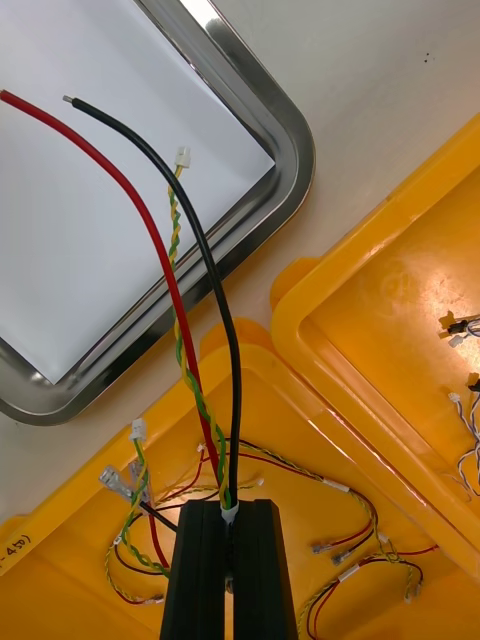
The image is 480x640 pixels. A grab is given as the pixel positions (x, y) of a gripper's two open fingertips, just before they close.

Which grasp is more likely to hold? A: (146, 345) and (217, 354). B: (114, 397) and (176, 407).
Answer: B

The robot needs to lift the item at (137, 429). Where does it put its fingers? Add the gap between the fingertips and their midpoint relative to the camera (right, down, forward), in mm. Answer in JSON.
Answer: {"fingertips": [[116, 418], [169, 427]], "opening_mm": 29, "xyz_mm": [-48, 56, 213]}

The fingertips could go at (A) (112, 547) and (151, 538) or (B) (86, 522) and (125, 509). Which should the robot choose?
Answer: A

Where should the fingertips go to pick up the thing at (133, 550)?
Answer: [[116, 540], [143, 537]]

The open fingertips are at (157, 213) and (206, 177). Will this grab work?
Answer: Yes

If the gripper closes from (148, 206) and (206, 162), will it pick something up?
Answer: Yes

